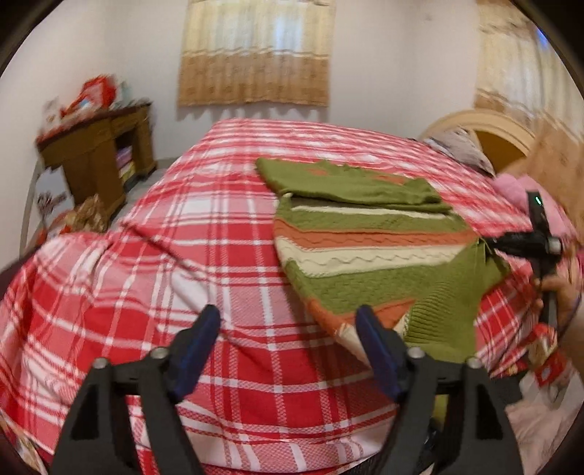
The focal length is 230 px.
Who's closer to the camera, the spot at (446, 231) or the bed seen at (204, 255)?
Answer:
the bed seen at (204, 255)
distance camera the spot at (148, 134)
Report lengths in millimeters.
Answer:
1673 mm
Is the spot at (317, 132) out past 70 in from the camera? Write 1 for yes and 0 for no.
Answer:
0
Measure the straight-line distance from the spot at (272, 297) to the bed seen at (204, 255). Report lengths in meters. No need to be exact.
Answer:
0.09 m
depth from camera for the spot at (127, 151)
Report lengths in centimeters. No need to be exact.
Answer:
142 cm
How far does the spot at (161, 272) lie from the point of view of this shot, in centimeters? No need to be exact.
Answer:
21 cm
